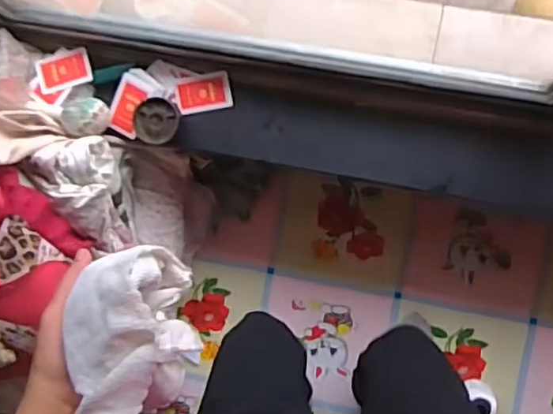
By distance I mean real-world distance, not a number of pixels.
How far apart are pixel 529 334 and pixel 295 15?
77.1 centimetres

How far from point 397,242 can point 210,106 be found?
491 mm

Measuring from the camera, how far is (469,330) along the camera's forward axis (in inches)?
48.45

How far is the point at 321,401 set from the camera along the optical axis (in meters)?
1.235

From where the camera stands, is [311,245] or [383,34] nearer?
[383,34]

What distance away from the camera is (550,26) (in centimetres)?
100.2

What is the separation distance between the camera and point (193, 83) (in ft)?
3.383

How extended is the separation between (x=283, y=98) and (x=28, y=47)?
425 mm

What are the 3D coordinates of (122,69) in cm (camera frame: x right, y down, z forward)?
(-25.7, -22.9, 103.2)

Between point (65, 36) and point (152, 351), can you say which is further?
point (65, 36)

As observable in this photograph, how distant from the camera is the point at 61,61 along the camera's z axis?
3.350 feet

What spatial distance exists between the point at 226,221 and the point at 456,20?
1.952 feet

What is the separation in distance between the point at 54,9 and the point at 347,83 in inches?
19.06

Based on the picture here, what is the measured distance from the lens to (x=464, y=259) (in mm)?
1250

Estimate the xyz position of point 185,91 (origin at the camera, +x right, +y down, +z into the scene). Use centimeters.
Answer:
(-15.2, -19.3, 103.3)

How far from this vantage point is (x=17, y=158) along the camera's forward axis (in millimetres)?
934

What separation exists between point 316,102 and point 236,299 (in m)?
0.482

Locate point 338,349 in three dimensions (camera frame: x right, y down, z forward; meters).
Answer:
(0.128, 0.297, 1.265)

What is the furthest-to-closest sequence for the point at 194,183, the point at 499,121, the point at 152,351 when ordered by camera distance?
the point at 194,183 → the point at 499,121 → the point at 152,351

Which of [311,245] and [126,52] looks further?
[311,245]

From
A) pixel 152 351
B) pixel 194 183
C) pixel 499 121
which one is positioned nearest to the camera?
pixel 152 351

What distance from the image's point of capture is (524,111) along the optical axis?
0.965 m

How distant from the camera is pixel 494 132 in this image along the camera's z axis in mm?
977
